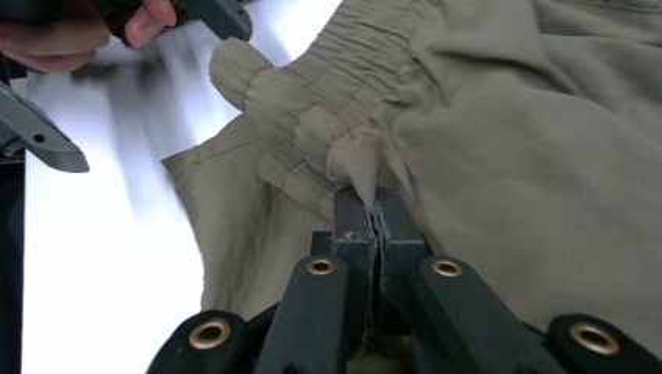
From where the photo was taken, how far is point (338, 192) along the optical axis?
0.345 feet

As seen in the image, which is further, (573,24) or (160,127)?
(160,127)

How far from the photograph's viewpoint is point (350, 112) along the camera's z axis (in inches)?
6.39

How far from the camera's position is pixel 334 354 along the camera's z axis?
4.8 cm

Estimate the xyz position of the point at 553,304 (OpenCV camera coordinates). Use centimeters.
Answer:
(6.2, 3.3, 9.3)

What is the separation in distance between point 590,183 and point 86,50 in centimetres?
24.9

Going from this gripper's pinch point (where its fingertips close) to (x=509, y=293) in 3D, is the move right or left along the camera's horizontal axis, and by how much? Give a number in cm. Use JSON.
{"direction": "right", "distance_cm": 4.3}

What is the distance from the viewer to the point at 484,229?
112mm

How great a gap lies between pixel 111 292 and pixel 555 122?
0.199m

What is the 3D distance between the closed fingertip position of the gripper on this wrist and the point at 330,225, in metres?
0.036

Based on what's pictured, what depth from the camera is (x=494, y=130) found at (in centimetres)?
12.2

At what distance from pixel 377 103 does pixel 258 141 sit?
6.2 cm

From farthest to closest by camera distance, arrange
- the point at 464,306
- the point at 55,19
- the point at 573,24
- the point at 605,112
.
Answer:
the point at 55,19 > the point at 573,24 > the point at 605,112 > the point at 464,306

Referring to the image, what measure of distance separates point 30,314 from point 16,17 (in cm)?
14.5

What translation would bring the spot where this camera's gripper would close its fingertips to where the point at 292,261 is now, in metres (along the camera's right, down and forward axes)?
(-0.024, 0.023, 0.022)

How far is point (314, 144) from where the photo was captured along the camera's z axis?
12.5 cm

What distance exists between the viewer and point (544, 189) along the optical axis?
0.359 ft

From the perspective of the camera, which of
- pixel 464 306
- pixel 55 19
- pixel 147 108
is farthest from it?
pixel 147 108

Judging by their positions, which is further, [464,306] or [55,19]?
[55,19]

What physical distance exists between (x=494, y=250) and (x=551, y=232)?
17 mm

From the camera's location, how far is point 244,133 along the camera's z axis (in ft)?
0.581

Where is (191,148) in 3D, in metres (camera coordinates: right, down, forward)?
(-0.074, -0.020, 0.179)

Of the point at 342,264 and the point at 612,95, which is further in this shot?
the point at 612,95

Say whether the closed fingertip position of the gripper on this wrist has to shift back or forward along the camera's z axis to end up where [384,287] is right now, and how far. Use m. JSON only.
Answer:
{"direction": "back", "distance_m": 0.034}

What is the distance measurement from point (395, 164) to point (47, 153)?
4.90 inches

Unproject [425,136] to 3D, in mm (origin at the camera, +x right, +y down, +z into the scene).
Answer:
(38, -20, 136)

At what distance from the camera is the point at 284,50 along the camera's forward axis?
228 millimetres
